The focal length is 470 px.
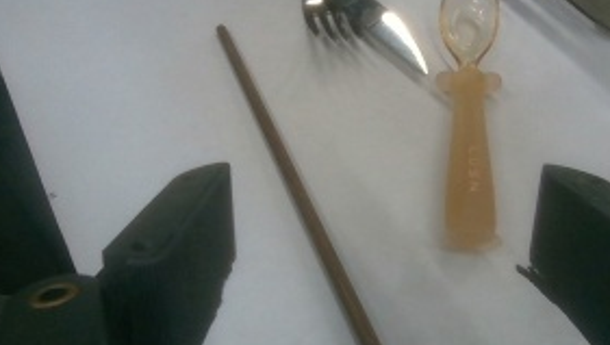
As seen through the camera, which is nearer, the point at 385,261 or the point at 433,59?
the point at 385,261

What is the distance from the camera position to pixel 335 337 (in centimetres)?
16.2

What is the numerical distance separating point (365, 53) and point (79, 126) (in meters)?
0.132

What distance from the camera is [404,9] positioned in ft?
0.749

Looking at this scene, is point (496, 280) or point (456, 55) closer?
point (496, 280)

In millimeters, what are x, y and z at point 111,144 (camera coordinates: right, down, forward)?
(-82, -12, 206)

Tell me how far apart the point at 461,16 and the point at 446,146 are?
7.5 cm

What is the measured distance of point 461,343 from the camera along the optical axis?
15.6 centimetres

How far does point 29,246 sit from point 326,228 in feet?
0.581

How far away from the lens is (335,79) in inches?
8.34

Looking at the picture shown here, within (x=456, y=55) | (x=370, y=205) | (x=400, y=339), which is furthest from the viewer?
(x=456, y=55)

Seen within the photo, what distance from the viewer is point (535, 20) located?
0.218 metres

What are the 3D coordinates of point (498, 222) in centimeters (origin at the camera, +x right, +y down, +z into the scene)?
(7.3, 1.9, 17.4)

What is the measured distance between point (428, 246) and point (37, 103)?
183mm

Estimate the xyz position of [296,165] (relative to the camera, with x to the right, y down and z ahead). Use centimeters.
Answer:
(-0.3, -0.3, 19.3)

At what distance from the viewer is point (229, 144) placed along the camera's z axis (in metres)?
0.201

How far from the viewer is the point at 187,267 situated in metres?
0.076

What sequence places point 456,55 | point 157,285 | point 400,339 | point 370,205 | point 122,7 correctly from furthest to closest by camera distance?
point 122,7 → point 456,55 → point 370,205 → point 400,339 → point 157,285

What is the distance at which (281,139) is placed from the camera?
0.200 meters

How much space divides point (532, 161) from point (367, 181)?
0.221 ft

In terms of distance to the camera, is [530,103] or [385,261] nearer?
[385,261]

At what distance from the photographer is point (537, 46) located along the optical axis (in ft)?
0.690

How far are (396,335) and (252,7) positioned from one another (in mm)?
168
